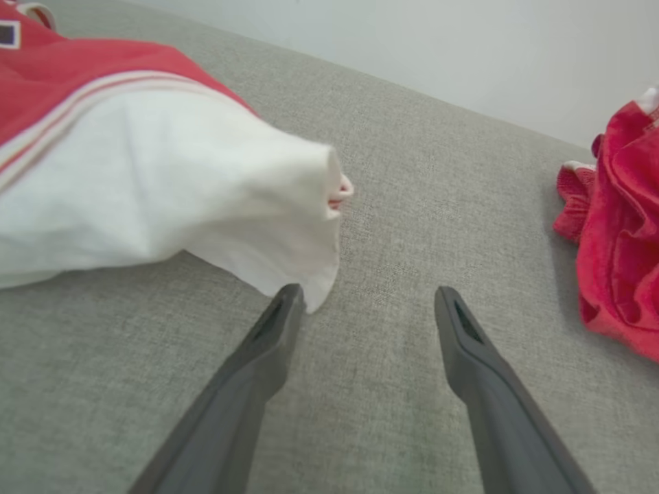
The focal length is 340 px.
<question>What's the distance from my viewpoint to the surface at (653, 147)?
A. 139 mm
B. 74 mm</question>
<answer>A</answer>
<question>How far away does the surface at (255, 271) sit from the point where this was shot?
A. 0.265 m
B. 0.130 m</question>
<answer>B</answer>
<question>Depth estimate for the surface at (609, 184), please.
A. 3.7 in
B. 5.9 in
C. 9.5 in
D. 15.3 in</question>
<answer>B</answer>
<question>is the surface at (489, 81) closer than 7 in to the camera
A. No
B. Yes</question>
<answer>A</answer>
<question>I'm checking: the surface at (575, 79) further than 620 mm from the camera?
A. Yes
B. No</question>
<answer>B</answer>
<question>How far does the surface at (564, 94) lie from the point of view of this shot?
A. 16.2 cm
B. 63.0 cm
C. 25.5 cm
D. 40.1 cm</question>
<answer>D</answer>
